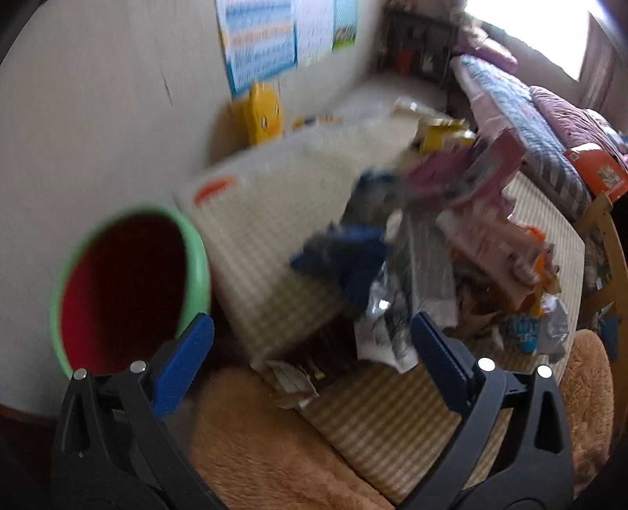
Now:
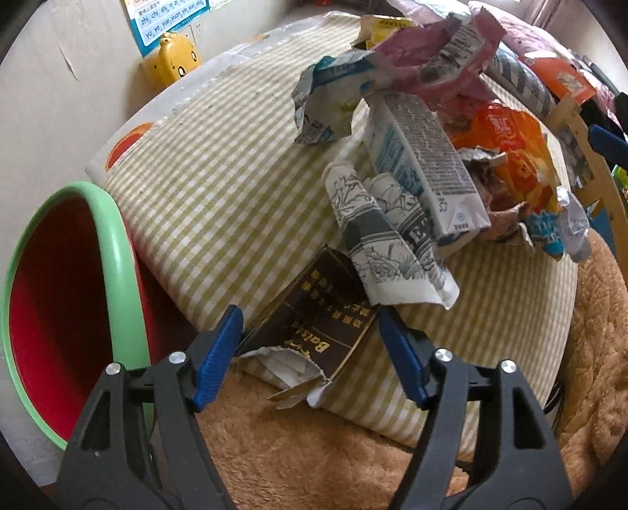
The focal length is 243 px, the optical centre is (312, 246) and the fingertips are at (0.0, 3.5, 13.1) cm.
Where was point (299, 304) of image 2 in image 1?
[312, 347]
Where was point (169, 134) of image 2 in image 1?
[248, 195]
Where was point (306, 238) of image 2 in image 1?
[330, 305]
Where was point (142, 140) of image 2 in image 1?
[227, 193]
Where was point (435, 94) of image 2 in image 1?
[456, 209]
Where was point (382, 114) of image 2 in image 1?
[406, 226]
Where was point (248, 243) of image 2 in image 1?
[291, 298]
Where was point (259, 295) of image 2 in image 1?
[288, 333]
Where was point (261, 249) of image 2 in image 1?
[298, 305]
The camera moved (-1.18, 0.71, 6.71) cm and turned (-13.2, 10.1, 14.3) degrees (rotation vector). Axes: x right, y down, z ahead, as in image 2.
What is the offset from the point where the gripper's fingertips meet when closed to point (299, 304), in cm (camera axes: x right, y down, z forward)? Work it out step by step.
Same point in image 1: (312, 347)
Lens distortion: too large to triangulate
Depth by eye ≈ 11.5 cm
Right of the camera = (x − centre x) × depth ÷ focal length = (299 − 312) × 11.5 ÷ 243 = -0.6 cm
Down from the camera = (y − centre y) × depth ÷ focal length = (304 − 246) × 11.5 ÷ 243 = 2.7 cm
From the fingertips = (right, down, depth) − fingertips = (-0.6, 2.7, 11.5) − (0.0, 3.5, 13.1) = (-0.6, -0.8, -1.6) cm
Would closing now pinch that exact spot? maybe
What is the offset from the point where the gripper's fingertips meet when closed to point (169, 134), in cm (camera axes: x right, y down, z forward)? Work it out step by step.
Same point in image 1: (248, 195)
Lens distortion: too large to triangulate
Depth by eye ≈ 17.8 cm
Right of the camera ≈ -13.2 cm
Down from the camera ≈ -10.4 cm
From the fingertips = (right, down, depth) − fingertips = (-13.2, -10.4, 17.8) − (0.0, 3.5, 13.1) = (-13.2, -13.9, 4.7) cm
Would closing now pinch that exact spot? no
